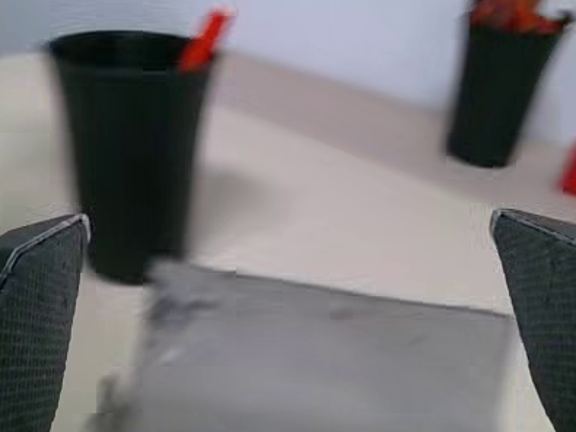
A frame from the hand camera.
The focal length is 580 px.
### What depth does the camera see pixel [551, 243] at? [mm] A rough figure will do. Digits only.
88

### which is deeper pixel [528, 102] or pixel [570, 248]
pixel [528, 102]

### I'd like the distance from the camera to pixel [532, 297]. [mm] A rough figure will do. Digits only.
94

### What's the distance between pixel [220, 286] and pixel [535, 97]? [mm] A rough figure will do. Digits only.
365

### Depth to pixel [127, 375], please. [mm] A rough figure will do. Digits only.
232

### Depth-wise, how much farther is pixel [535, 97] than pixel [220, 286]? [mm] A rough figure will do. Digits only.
253

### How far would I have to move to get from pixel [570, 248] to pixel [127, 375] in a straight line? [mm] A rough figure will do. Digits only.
191

